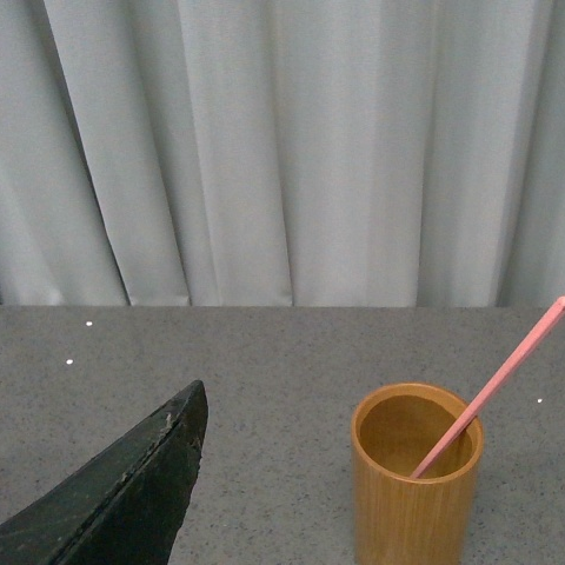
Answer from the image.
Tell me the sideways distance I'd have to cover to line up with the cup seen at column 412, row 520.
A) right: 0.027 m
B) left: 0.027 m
A)
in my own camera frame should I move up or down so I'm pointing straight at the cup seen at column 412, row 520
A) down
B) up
A)
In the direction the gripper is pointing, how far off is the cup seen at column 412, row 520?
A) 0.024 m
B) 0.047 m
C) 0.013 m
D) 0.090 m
D)
